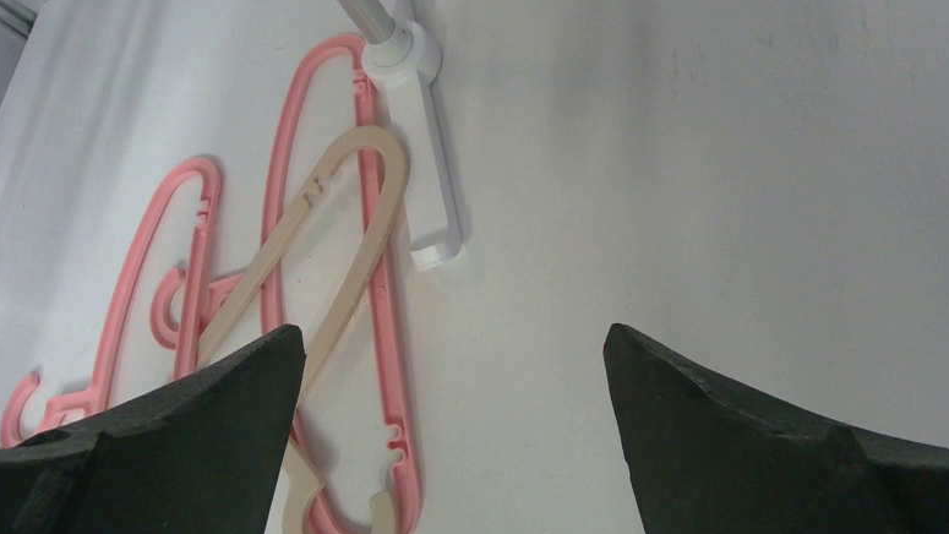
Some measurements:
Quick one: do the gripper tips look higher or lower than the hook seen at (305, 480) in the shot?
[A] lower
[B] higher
B
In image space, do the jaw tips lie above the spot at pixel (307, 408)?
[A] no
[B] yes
B
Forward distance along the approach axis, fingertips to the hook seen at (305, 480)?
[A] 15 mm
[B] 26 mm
B
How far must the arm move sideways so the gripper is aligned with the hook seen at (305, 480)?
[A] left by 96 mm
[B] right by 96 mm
A
